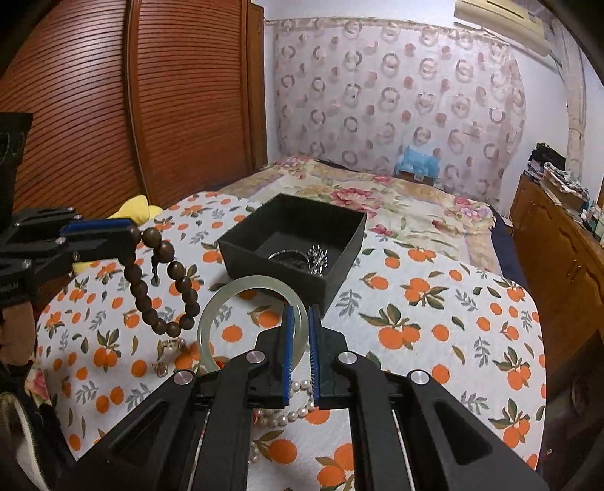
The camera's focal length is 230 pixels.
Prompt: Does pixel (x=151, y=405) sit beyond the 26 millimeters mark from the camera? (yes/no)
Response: yes

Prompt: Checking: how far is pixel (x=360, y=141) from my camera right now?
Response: 1867 millimeters

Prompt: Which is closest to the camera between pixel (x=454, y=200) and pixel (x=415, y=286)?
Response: pixel (x=415, y=286)

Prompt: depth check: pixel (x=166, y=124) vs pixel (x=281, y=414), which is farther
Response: pixel (x=166, y=124)

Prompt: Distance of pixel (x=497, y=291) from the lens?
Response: 234 millimeters

